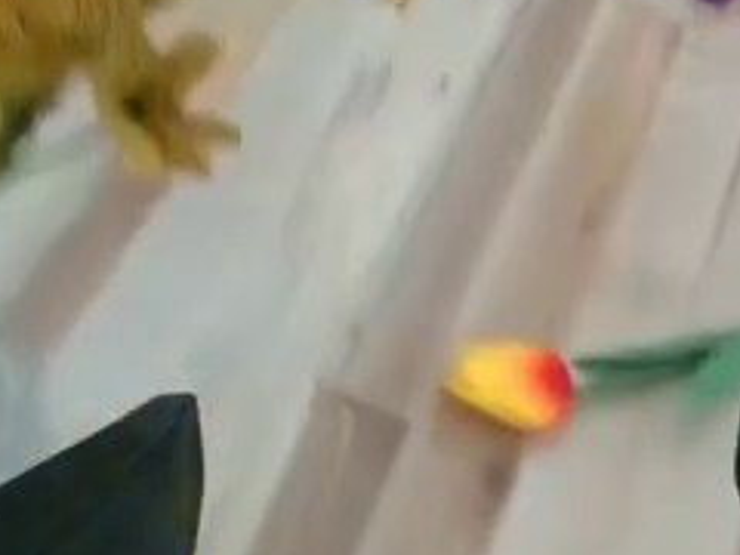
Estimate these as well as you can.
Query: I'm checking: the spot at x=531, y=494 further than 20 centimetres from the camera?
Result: Yes.
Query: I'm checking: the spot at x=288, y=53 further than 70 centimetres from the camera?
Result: No.
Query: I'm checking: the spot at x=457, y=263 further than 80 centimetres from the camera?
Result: No.
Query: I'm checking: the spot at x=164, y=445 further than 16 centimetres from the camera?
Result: No.
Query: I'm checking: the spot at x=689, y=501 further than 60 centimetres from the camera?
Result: No.
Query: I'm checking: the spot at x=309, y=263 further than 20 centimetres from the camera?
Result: Yes.
